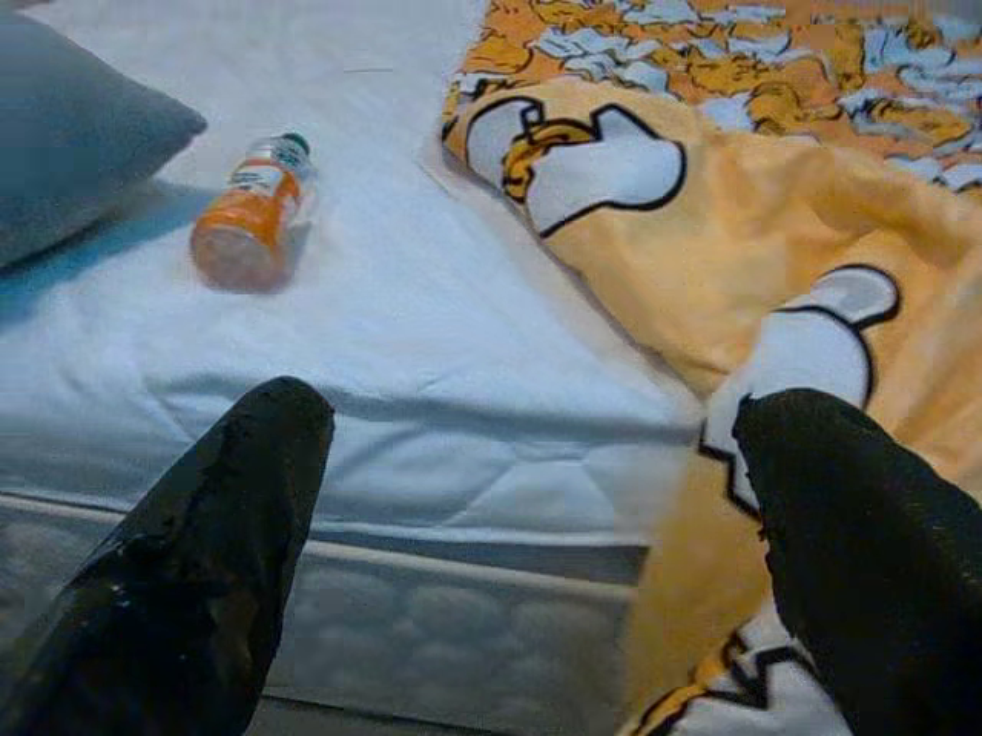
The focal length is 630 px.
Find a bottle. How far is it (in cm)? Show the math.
Pixel: (240, 244)
Endpoints: (217, 199), (294, 220)
Size in the image = √((294 − 217)² + (220 − 199)²) = 80 px
Actual size ≈ 5.5 cm
Distance from the camera = focal length × actual size / size in the image = 630 × 5.5 / 80 = 43.3 cm
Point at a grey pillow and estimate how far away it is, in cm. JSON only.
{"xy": [86, 131], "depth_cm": 40.4}
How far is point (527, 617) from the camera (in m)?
0.387
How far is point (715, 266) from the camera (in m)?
0.374
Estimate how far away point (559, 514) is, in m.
0.354
